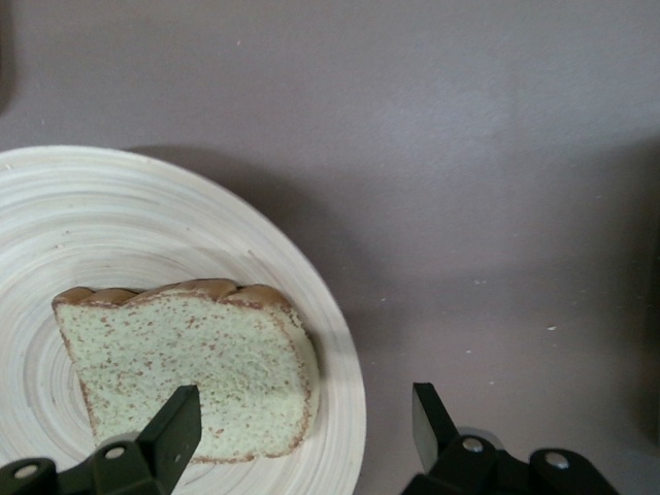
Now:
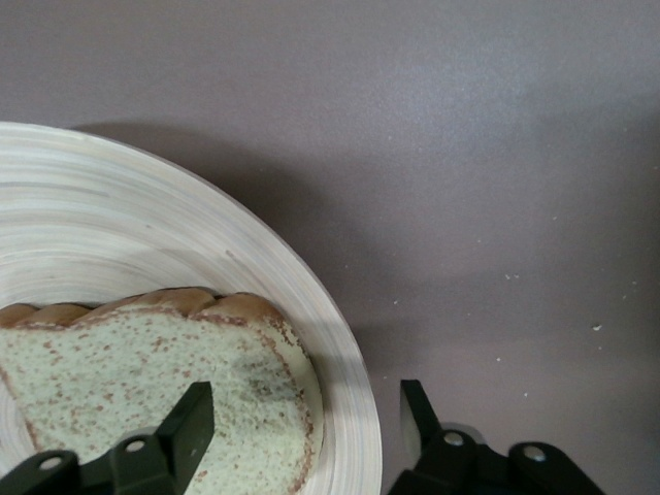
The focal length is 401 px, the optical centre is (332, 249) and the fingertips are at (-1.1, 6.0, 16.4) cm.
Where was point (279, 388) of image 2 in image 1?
[285, 360]
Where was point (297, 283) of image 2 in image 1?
[303, 278]
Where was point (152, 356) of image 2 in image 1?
[185, 331]
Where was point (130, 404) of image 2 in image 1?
[165, 371]
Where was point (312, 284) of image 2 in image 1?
[315, 279]
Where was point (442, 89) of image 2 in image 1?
[425, 128]
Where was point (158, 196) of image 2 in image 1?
[198, 206]
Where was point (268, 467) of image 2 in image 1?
[273, 427]
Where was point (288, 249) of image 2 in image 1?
[297, 250]
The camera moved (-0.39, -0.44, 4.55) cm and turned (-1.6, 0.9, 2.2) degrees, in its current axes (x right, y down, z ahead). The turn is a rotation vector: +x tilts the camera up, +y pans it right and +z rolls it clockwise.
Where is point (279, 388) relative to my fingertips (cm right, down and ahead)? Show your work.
In image 1: (285, 360)
Lens distortion: small
Without the rotation = (285, 360) rotated by (1.6, -0.9, -2.2) degrees = (283, 350)
Shift in y = 350 − 388 = -38 px
Pixels from centre = 350 − 249 = 101 px
Depth = (focal length × move down − pixels from centre × move ahead) ÷ shift = (401 × (-0.44) − 101 × 4.55) ÷ (-38) = (-176.44 − 459.55) ÷ (-38) = -635.99 ÷ (-38) = 16.7 cm
Right of the camera = (x − centre x) × depth ÷ focal length = (279 − 332) × 16.7 ÷ 401 = -2.2 cm
Down from the camera = (y − centre y) × depth ÷ focal length = (388 − 249) × 16.7 ÷ 401 = 5.8 cm
Offset = (right, down, depth) − fingertips = (-2.2, 5.8, 16.7) − (-1.1, 6.0, 16.4) = (-1.1, -0.2, 0.3) cm
Would the fingertips close on that exact spot? yes
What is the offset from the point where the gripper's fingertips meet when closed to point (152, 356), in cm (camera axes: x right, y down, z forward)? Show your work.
In image 1: (185, 331)
Lens distortion: small
Without the rotation = (185, 331) rotated by (1.6, -0.9, -2.2) degrees = (182, 326)
Shift in x = 182 − 152 = 30 px
Pixels from centre = 182 − 332 = -150 px
Depth = (focal length × move right − pixels from centre × move ahead) ÷ shift = (401 × (-0.39) − (-150) × 4.55) ÷ 30 = (-156.39 − (-682.5)) ÷ 30 = 526.11 ÷ 30 = 17.5 cm
Right of the camera = (x − centre x) × depth ÷ focal length = (152 − 332) × 17.5 ÷ 401 = -7.9 cm
Down from the camera = (y − centre y) × depth ÷ focal length = (356 − 249) × 17.5 ÷ 401 = 4.7 cm
Offset = (right, down, depth) − fingertips = (-7.9, 4.7, 17.5) − (-1.1, 6.0, 16.4) = (-6.8, -1.3, 1.1) cm
Would the fingertips close on that exact spot? no
